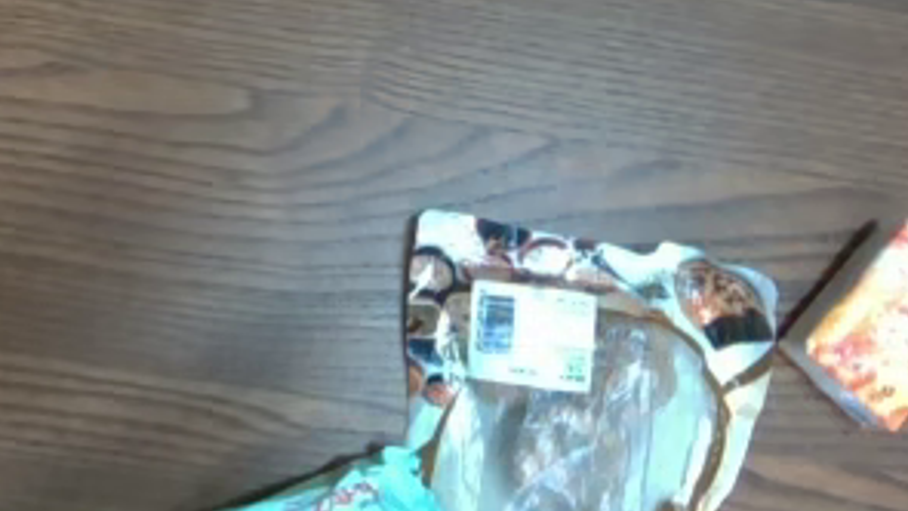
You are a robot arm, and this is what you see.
The white barcode label is roughly 5 centimeters across.
In camera coordinates, the orange box has a depth of 40 centimeters.
